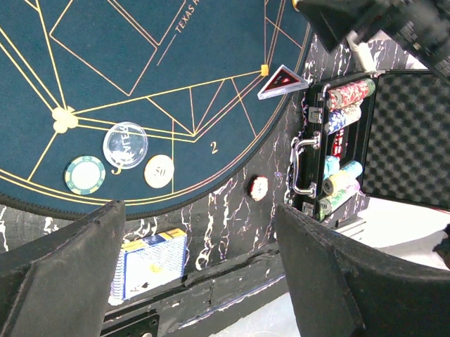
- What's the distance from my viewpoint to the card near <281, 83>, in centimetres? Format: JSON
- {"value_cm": 43.9}
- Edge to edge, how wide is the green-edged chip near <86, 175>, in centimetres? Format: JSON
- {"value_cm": 4.0}
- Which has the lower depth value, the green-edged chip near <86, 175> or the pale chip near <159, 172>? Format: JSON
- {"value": "green-edged chip"}
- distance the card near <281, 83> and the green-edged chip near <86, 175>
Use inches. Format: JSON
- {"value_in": 11.7}
